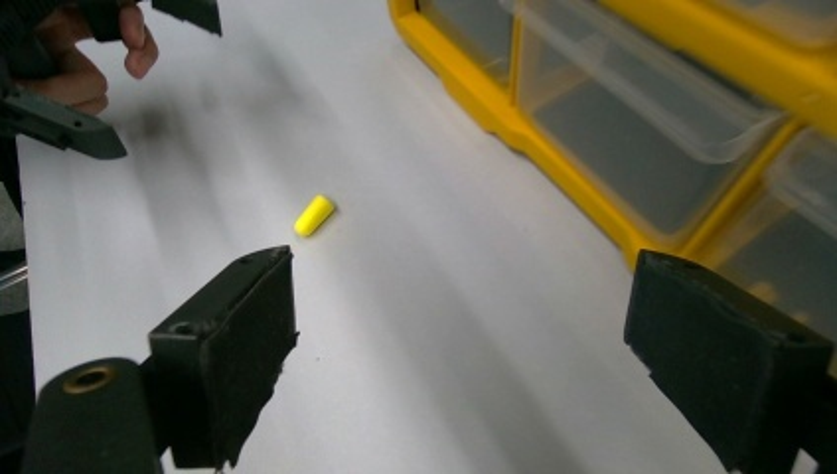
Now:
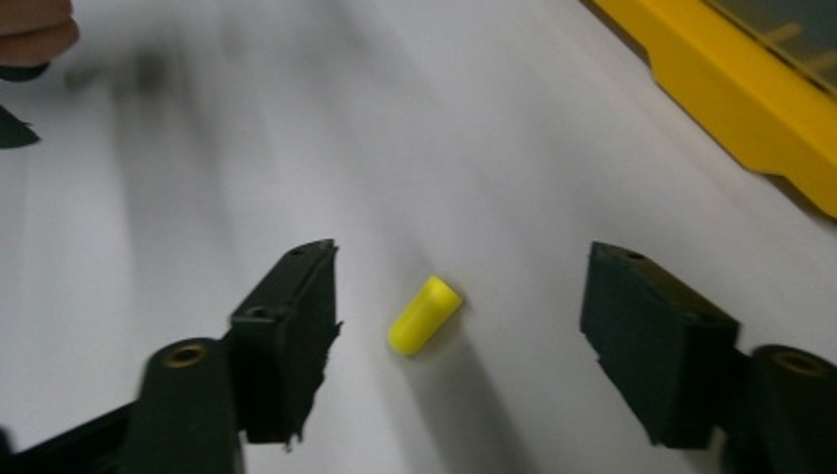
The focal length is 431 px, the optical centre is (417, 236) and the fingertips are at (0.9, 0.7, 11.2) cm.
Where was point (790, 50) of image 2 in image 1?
[492, 72]
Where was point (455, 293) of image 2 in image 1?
[331, 203]
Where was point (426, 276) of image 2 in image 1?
[315, 195]
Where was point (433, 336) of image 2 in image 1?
[318, 226]
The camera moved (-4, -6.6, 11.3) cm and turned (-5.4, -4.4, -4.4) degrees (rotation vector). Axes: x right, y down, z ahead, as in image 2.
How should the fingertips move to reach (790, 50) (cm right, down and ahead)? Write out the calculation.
Match in image 1: (492, 72)
Lens distortion: small
Corrected for the turn = (492, 72) rotated by (5.4, 4.4, 4.4) degrees = (545, 28)
Shift in x = 545 − 790 = -245 px
Pixels from centre = 545 − 417 = 128 px
Depth = (focal length × move right − pixels from centre × move ahead) / shift = (431 × (-4) − 128 × 11.3) / (-245) = (-1724 − 1446.4) / (-245) = -3170.4 / (-245) = 12.9 cm
Right of the camera = (x − centre x) × depth / focal length = (790 − 417) × 12.9 / 431 = 11.2 cm
Down from the camera = (y − centre y) × depth / focal length = (50 − 236) × 12.9 / 431 = -5.6 cm
From the fingertips = (right, down, depth) − fingertips = (11.2, -5.6, 12.9) − (0.9, 0.7, 11.2) = (10.3, -6.3, 1.7) cm
Between the fingers? no
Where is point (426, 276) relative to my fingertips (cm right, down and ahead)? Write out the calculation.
Match in image 1: (315, 195)
Lens distortion: small
Corrected for the turn = (315, 195) rotated by (5.4, 4.4, 4.4) degrees = (353, 148)
Shift in y = 148 − 276 = -128 px
Pixels from centre = 148 − 236 = -88 px
Depth = (focal length × move down − pixels from centre × move ahead) / shift = (431 × (-6.6) − (-88) × 11.3) / (-128) = (-2844.6 − (-994.4)) / (-128) = -1850.2 / (-128) = 14.5 cm
Right of the camera = (x − centre x) × depth / focal length = (426 − 417) × 14.5 / 431 = 0.3 cm
Down from the camera = (y − centre y) × depth / focal length = (276 − 236) × 14.5 / 431 = 1.3 cm
From the fingertips = (right, down, depth) − fingertips = (0.3, 1.3, 14.5) − (0.9, 0.7, 11.2) = (-0.6, 0.6, 3.3) cm
Between the fingers? no
